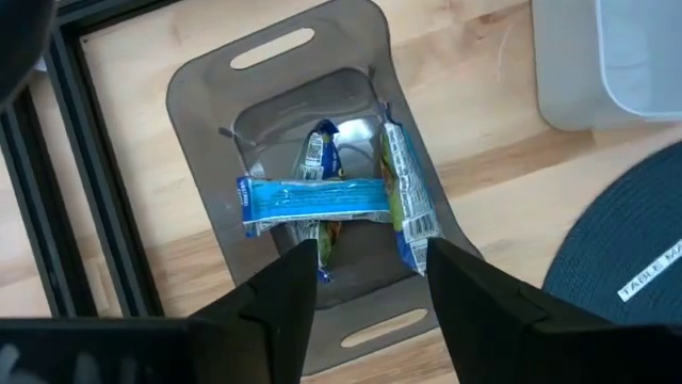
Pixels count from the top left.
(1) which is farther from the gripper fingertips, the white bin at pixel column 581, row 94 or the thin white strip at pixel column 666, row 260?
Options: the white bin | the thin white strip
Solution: the thin white strip
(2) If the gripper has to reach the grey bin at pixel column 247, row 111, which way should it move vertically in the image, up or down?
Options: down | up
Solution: up
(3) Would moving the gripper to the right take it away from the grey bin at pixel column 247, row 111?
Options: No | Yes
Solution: Yes
